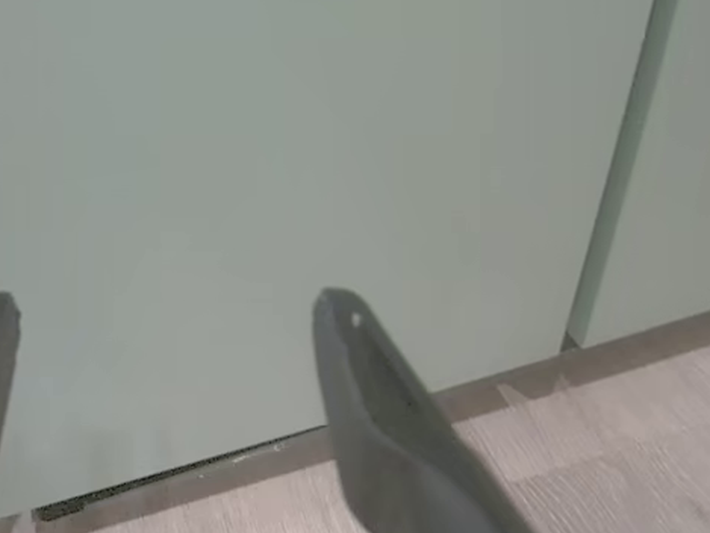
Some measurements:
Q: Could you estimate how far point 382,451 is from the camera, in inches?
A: 3.3
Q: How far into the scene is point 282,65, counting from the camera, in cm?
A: 33.0
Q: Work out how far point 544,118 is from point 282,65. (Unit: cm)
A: 15.5
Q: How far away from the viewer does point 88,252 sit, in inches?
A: 13.7
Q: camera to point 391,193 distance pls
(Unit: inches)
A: 16.1
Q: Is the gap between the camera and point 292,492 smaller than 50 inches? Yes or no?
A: Yes.
